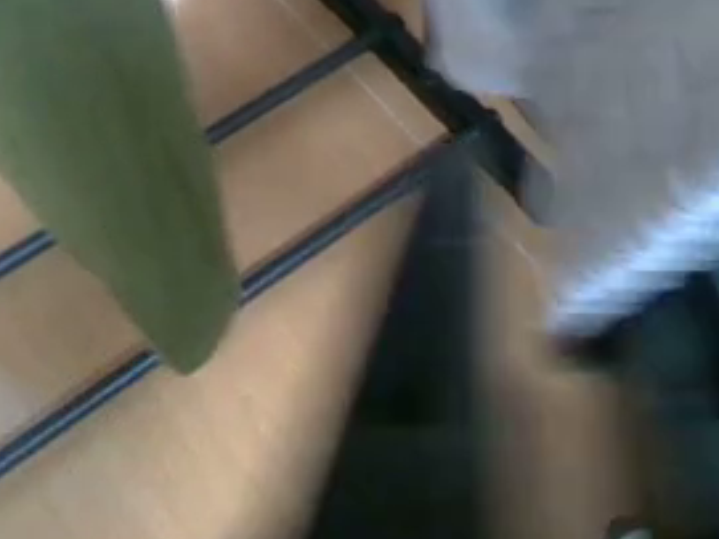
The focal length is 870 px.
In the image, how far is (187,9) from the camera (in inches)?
35.60

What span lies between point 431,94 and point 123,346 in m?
0.375

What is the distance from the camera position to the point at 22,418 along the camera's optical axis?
0.767 m

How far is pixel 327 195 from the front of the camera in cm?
83.4

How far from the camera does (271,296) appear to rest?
804 millimetres

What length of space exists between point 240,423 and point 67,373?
0.504 feet

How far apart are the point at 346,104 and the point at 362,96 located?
19mm

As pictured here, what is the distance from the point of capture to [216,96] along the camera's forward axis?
87.8 centimetres

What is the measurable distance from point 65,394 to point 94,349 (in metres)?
0.043

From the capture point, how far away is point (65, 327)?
0.795 metres

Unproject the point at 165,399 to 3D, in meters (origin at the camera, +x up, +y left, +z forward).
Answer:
(-0.108, 0.161, 0.771)

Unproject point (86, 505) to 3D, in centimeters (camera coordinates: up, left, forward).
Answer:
(-18.7, 21.5, 74.0)

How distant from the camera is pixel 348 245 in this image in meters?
0.819

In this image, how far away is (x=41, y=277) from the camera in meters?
0.813

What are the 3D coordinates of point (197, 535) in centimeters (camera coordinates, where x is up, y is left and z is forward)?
(-21.0, 12.6, 73.1)

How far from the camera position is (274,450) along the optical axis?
756 millimetres
